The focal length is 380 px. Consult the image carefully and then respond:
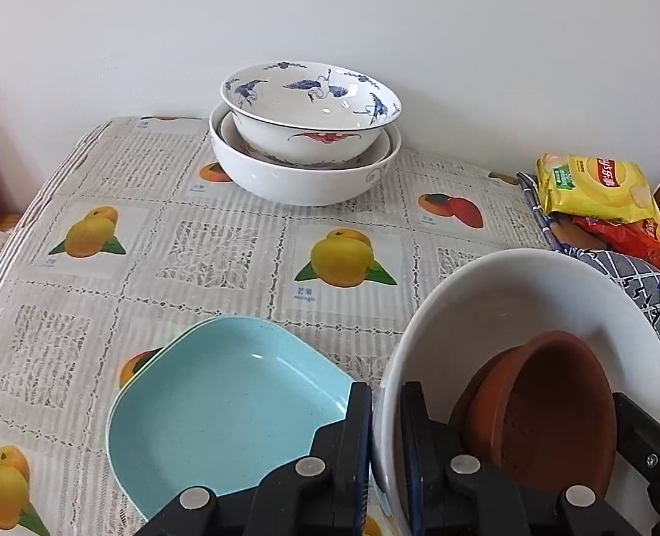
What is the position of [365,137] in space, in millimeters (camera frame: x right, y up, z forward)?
(29, 117, 319)

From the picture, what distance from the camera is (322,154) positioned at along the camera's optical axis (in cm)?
32.2

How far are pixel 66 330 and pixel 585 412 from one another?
0.33 metres

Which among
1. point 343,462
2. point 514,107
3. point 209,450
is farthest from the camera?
point 514,107

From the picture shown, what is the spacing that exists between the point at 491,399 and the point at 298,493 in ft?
0.18

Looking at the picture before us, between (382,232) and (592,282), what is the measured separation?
0.837 feet

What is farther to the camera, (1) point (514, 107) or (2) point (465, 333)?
(1) point (514, 107)

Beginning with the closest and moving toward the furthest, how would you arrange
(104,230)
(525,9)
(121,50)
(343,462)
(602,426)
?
1. (343,462)
2. (602,426)
3. (104,230)
4. (525,9)
5. (121,50)

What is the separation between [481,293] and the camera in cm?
11.6

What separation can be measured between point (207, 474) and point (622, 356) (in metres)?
0.23

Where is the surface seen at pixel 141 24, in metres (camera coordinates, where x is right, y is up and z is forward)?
(-0.252, 0.311, 0.359)

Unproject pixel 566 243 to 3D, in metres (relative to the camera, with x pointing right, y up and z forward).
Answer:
(0.294, 0.036, 0.402)

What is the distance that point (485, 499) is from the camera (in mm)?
59

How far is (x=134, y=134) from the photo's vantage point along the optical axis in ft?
1.37

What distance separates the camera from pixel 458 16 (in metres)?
0.36

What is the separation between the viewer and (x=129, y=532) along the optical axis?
0.16 m

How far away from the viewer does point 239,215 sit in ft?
1.15

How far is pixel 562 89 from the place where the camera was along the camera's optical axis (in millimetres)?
417

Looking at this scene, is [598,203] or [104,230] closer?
[104,230]

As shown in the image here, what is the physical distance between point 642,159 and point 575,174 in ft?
0.82

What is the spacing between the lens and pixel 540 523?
0.176 feet

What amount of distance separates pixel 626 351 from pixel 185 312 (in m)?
0.28

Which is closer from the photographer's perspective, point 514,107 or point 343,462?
point 343,462
